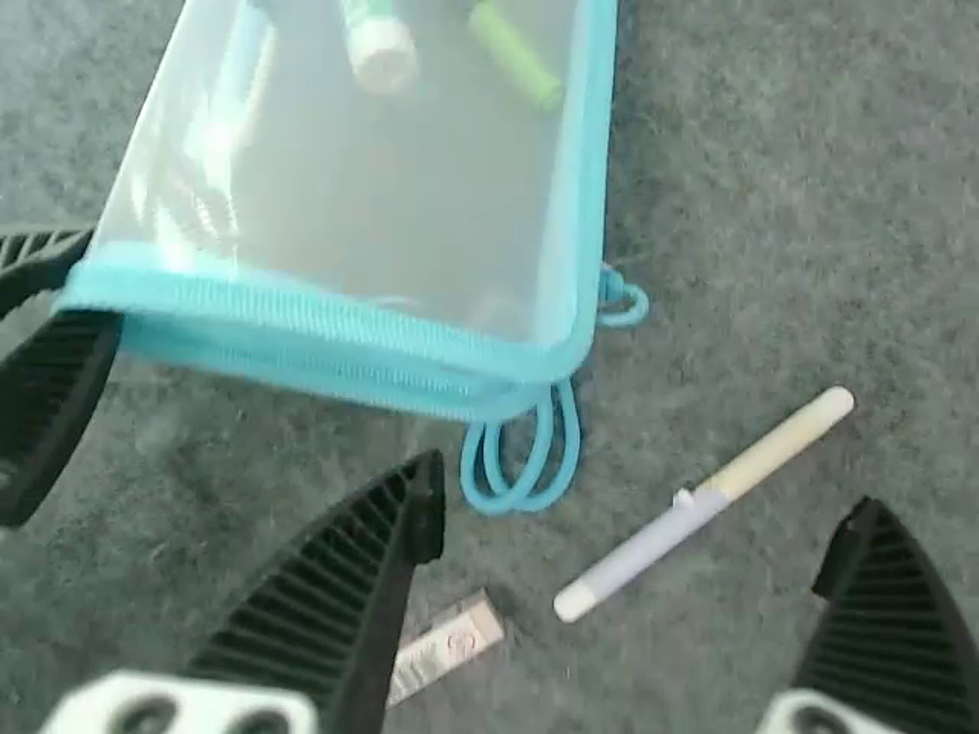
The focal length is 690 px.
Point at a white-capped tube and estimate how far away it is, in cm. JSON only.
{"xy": [375, 52], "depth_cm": 22.1}
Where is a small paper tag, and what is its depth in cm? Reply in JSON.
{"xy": [445, 650], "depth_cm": 25.1}
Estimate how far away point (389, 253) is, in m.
0.195
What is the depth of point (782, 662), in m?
0.274
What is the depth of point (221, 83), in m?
0.203
